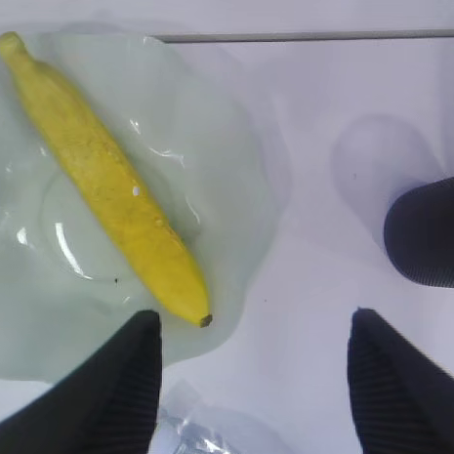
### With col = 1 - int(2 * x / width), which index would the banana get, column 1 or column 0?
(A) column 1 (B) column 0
(A)

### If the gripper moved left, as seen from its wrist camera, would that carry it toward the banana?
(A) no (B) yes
(B)

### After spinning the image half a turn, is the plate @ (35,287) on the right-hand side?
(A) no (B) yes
(B)

